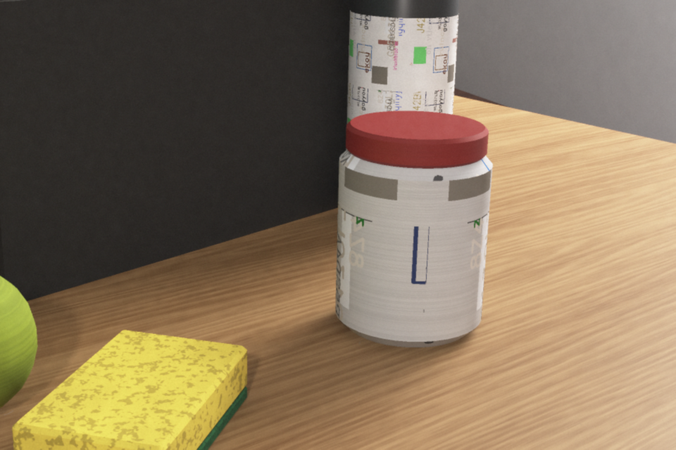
> Tell me if the jar at (412, 227) is beyond 0.29 m from the camera.
Yep.
> What's the range from the camera to point (314, 297)?
0.616 m.
> Straight-line distance, the jar at (412, 227) to point (384, 213)?
0.016 m.
> If you measured from the camera, would point (432, 10) or point (367, 256) be closer?
Point (367, 256).
> Give me the direct distance from point (367, 256) to point (432, 10).
0.230 m.
